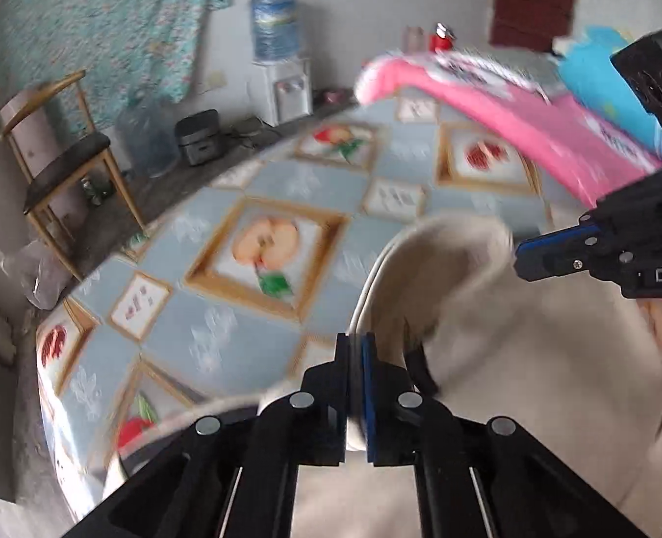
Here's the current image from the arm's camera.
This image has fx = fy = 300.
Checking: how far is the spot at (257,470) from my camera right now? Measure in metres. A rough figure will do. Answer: 0.06 metres
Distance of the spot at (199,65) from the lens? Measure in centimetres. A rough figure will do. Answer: 124 centimetres
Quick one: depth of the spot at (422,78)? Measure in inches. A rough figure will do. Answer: 19 inches
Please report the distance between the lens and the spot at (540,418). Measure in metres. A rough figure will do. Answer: 0.15 metres
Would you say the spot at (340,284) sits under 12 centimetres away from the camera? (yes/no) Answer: No
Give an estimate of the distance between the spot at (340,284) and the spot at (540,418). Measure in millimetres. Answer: 193 millimetres
